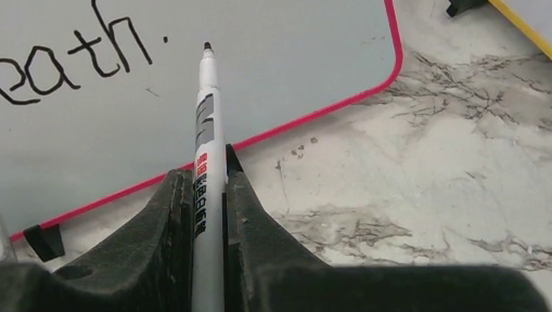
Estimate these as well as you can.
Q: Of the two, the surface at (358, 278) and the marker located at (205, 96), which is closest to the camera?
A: The surface at (358, 278) is nearer the lens.
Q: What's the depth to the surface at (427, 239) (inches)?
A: It's 14.0 in away.
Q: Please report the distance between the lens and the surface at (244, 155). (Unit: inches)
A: Depth: 15.3 in.
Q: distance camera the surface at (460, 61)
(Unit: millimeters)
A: Roughly 403 mm from the viewpoint.
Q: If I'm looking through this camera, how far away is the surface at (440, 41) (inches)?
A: It's roughly 16.2 in from the lens.
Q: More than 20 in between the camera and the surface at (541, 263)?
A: No
